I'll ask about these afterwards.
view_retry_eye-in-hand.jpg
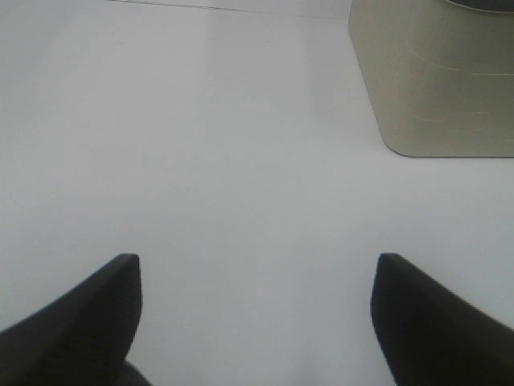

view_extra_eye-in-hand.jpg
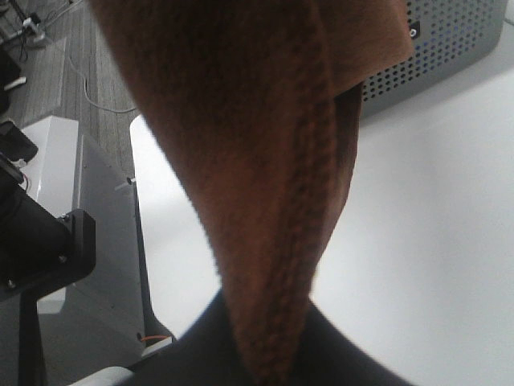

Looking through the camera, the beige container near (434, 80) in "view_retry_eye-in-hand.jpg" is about 38 cm away.
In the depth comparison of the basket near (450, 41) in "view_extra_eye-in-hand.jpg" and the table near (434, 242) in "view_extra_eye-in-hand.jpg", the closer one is the table.
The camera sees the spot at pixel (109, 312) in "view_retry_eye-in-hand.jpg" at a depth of 10 cm.
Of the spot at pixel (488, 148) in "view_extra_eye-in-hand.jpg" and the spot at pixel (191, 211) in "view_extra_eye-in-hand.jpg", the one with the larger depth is the spot at pixel (191, 211) in "view_extra_eye-in-hand.jpg".
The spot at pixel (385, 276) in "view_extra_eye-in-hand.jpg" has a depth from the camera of 39 cm.
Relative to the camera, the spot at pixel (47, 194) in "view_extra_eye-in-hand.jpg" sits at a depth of 100 cm.
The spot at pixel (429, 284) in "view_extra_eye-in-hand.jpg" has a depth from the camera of 37 cm.
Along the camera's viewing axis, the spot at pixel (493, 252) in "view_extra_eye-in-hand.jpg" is 37 cm out.
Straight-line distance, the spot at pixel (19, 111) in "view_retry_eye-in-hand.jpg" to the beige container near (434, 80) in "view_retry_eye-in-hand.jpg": 47 cm.
